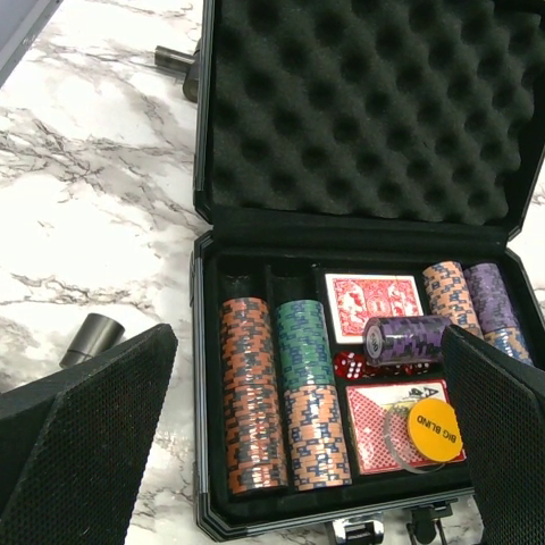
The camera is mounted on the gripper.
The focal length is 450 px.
[request] Where is the yellow BIG BLIND disc left-right relative to the gripper fingers, and how far?
[reply] Right 89 mm
[request] Left or right of the claw is the lid located at (x=410, y=110)?
[reply] Right
[request] How far away along the pointing direction is the lid located at (x=410, y=110) from the gripper fingertips?
[reply] 277 mm
[request] Looking down the gripper's axis, how far ahead of the tips is the yellow BIG BLIND disc?
[reply] 41 mm
